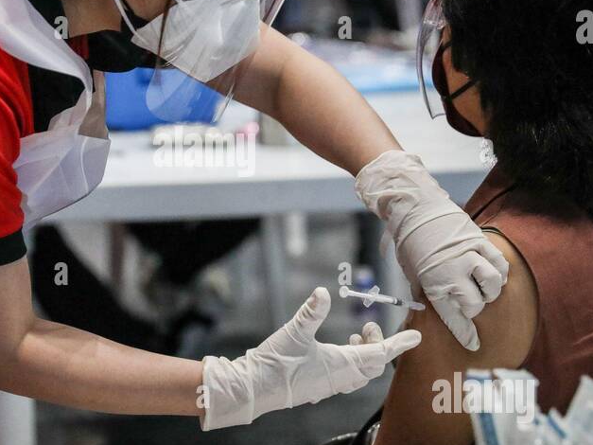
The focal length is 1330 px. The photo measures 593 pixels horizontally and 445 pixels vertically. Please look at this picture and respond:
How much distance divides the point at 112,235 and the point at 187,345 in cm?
50

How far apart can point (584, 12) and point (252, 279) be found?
9.42 feet

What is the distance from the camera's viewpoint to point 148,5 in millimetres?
1241

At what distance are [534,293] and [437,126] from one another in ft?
3.88

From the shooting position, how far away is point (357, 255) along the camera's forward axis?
4.19 metres

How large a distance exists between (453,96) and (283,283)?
2.32 metres

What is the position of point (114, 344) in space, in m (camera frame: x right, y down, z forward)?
(-0.17, 0.11, 1.22)

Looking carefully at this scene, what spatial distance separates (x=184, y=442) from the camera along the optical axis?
3.10 m

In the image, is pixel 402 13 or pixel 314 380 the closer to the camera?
pixel 314 380

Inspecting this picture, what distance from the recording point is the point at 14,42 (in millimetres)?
1175

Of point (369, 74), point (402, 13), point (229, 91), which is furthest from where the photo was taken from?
point (402, 13)

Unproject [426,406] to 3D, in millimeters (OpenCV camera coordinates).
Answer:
(125, 178, 1311)

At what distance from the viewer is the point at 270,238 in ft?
11.8

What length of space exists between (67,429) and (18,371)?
2080mm

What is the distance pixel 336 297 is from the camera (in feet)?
12.4

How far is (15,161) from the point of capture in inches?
48.9

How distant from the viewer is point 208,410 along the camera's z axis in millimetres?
1180

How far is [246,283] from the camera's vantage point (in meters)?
4.09

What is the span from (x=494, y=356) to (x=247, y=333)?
2397mm

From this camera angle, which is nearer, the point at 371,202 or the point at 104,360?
the point at 104,360

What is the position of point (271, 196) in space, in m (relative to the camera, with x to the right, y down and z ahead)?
(-0.04, -0.04, 2.30)

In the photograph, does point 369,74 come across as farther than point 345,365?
Yes

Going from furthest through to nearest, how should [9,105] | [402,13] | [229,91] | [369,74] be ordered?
[402,13], [369,74], [229,91], [9,105]
